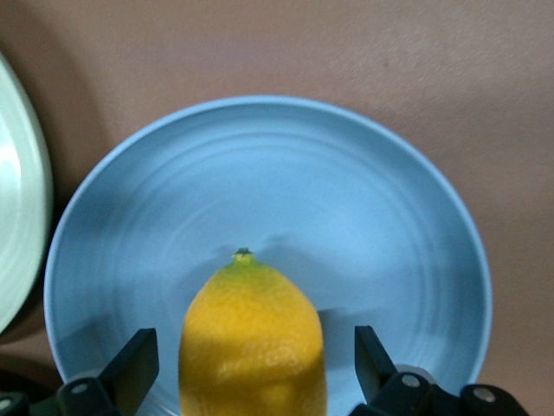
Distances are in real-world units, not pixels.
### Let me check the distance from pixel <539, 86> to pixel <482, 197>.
about 5.5 centimeters

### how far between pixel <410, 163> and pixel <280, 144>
about 5.5 centimeters

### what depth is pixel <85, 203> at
about 14.1 centimeters

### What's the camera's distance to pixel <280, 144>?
about 14.5 centimeters

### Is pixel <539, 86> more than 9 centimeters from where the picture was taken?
yes

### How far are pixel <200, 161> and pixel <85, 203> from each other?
about 5.1 centimeters

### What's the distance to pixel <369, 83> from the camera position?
about 15.2 centimeters

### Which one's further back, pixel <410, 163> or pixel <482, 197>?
pixel <482, 197>

